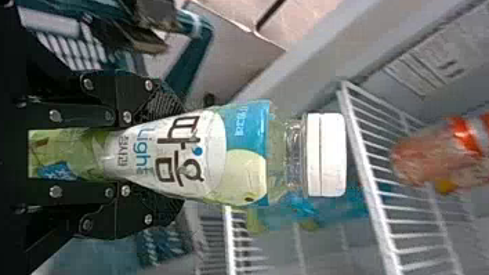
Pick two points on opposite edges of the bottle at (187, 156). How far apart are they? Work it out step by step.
Physical size: about 3.8 cm
Opposite edges: (187, 114), (187, 196)
Size in pixels = 196 - 114 = 82 px
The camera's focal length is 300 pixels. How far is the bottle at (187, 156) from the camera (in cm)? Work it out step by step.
Distance = focal length * physical size / size in pixels = 300 * 3.8 / 82 = 13.9 cm
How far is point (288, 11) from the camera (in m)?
1.57
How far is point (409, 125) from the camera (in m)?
0.53
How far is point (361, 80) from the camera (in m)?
0.43
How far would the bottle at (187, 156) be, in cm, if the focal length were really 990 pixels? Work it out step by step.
Distance = focal length * physical size / size in pixels = 990 * 3.8 / 82 = 45.9 cm
